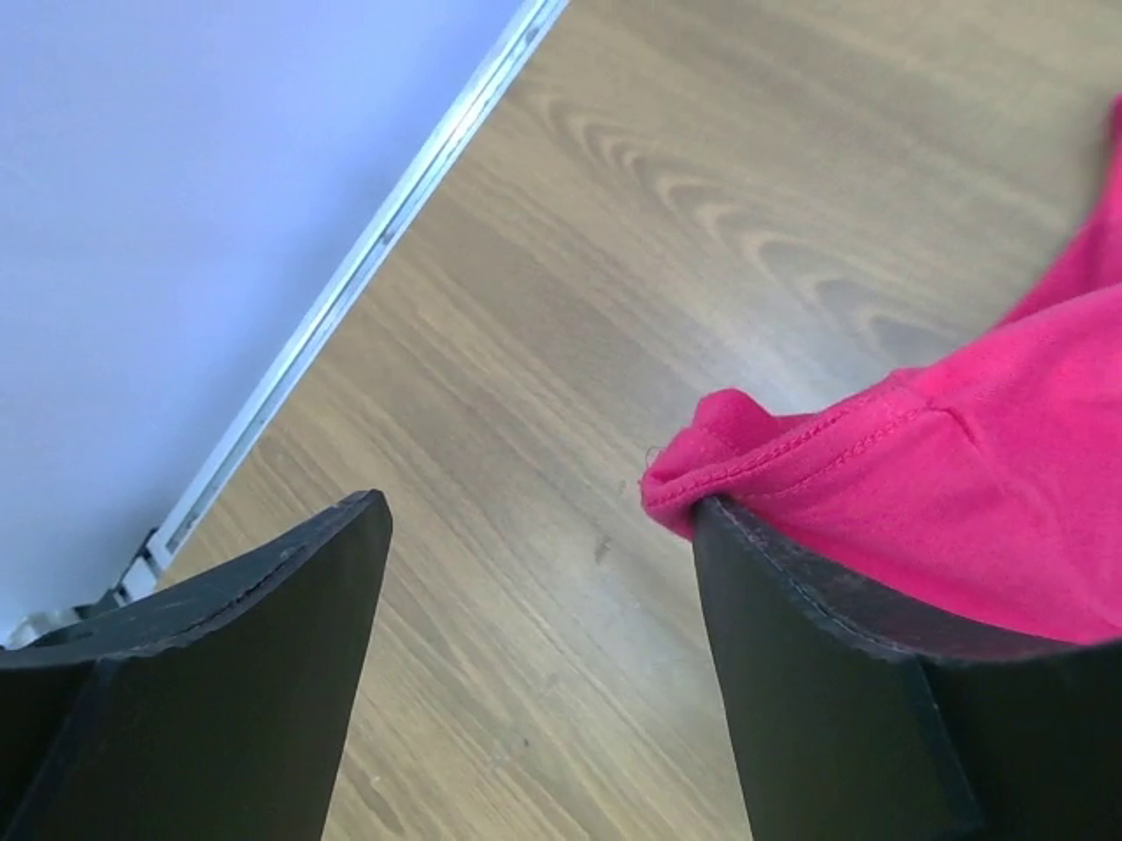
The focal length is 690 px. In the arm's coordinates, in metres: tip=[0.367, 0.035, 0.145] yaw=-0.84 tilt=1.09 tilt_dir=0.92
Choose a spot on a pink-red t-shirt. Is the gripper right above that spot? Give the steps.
Pink-red t-shirt: at (947, 493)
Spot straight below the gripper: (662, 522)
Offset right in the image ~ 0.095 m
Offset up in the image ~ 0.007 m
Image right, in the arm's axes = (cos(yaw), sin(yaw)) = (cos(-0.84), sin(-0.84)) = (0.667, -0.745)
Image up, in the arm's axes = (-sin(yaw), cos(yaw)) = (0.745, 0.667)
Move = offset right * image right + offset up * image up = 0.095 * (0.667, -0.745) + 0.007 * (0.745, 0.667) = (0.069, -0.066) m
Target = tip + move = (0.367, 0.035) + (0.069, -0.066) = (0.436, -0.031) m
Distance to move = sqrt(0.069**2 + (-0.066)**2) = 0.095 m
Lined up (within 0.02 m)? 0.095 >= 0.02, so no
